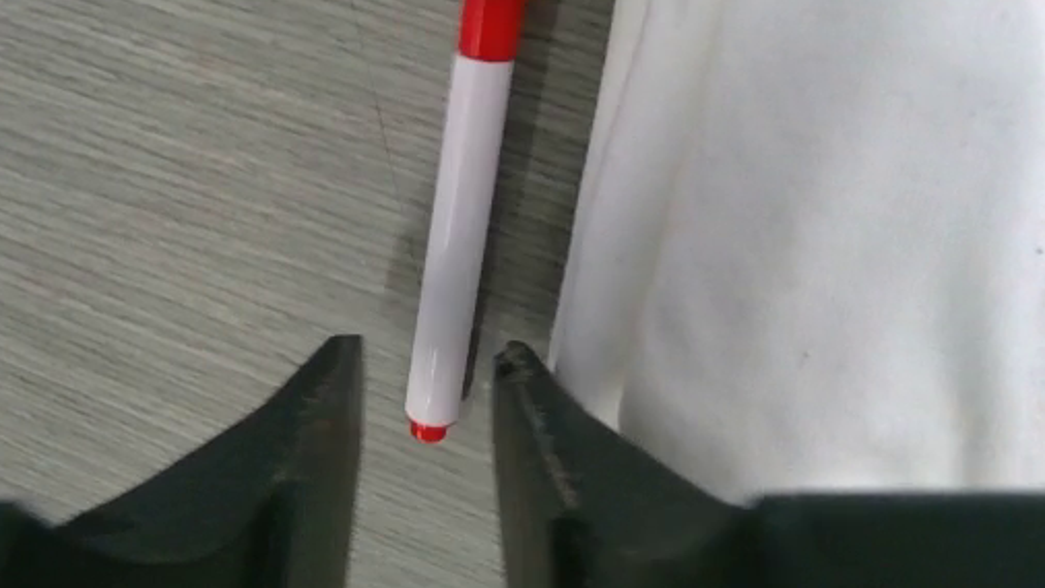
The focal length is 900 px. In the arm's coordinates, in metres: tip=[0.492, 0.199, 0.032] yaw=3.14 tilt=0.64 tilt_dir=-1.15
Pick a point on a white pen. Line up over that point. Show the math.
White pen: at (467, 186)
Where the gripper would land: (432, 342)
Offset right in the picture ≈ 0.006 m
Offset up in the picture ≈ 0.028 m
Picture right, in the arm's axes = (cos(yaw), sin(yaw)) = (cos(3.14), sin(3.14)) = (-1.000, 0.002)
Picture up, in the arm's axes = (-sin(yaw), cos(yaw)) = (-0.002, -1.000)
Move = offset right × picture right + offset up × picture up = 0.006 × (-1.000, 0.002) + 0.028 × (-0.002, -1.000) = (-0.006, -0.028) m
New position = tip + move = (0.492, 0.199) + (-0.006, -0.028) = (0.486, 0.171) m
Length of the move = √((-0.006)² + (-0.028)²) = 0.029 m
Lined up before the move (within 0.02 m)? 0.029 ≥ 0.02, so no
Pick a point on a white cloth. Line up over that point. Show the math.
White cloth: at (979, 116)
Where the gripper would land: (432, 342)
Offset right in the picture ≈ 0.072 m
Offset up in the picture ≈ 0.046 m
Picture right, in the arm's axes = (cos(yaw), sin(yaw)) = (cos(3.14), sin(3.14)) = (-1.000, 0.002)
Picture up, in the arm's axes = (-sin(yaw), cos(yaw)) = (-0.002, -1.000)
Move = offset right × picture right + offset up × picture up = 0.072 × (-1.000, 0.002) + 0.046 × (-0.002, -1.000) = (-0.072, -0.046) m
New position = tip + move = (0.492, 0.199) + (-0.072, -0.046) = (0.420, 0.153) m
Length of the move = √((-0.072)² + (-0.046)²) = 0.085 m
Lined up before the move (within 0.02 m)? 0.085 ≥ 0.02, so no
